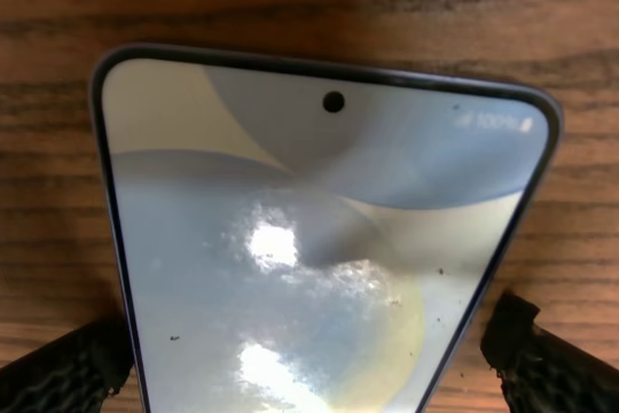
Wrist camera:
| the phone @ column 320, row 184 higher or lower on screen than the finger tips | higher |
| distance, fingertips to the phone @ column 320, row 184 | 2 in |
